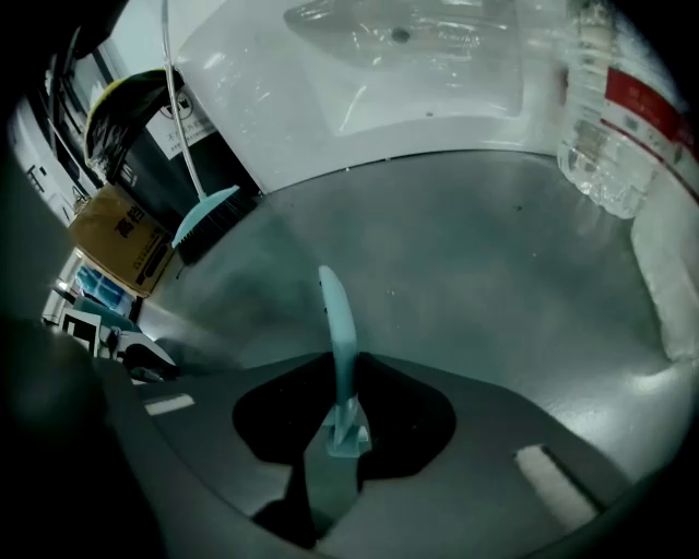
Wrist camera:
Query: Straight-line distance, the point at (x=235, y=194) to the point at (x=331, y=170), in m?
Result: Roughly 0.276 meters.
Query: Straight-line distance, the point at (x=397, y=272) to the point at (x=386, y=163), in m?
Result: Roughly 0.285 meters.
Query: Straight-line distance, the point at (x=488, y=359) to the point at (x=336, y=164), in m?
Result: Roughly 0.428 meters.
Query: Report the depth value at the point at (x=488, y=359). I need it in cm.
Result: Roughly 10.2 centimeters.
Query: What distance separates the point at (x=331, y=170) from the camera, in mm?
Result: Roughly 353 millimeters.
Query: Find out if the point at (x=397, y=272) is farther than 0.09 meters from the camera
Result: Yep.
